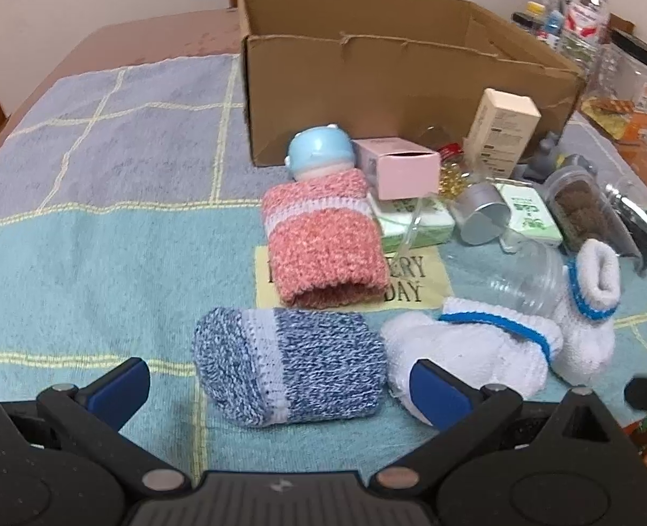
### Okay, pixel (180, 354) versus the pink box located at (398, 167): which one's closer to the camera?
Pixel (180, 354) sits closer.

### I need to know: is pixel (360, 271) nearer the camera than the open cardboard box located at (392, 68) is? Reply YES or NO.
YES

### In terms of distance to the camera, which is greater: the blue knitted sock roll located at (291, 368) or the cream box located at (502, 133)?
Probably the cream box.

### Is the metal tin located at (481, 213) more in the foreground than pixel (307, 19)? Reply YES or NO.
YES

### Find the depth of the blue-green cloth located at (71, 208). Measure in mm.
That's 256 millimeters.

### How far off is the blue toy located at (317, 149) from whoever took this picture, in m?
It's about 0.254 meters away.

